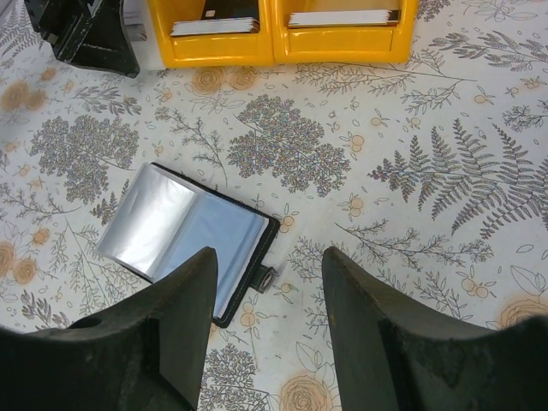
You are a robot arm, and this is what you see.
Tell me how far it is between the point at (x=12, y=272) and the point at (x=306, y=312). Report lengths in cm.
32.0
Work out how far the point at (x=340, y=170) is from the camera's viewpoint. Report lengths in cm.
33.2
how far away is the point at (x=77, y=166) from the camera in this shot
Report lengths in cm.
41.2
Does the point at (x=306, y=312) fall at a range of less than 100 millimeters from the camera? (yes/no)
no
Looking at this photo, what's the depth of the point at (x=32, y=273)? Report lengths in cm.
38.4
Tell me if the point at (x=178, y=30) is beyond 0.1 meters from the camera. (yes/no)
yes
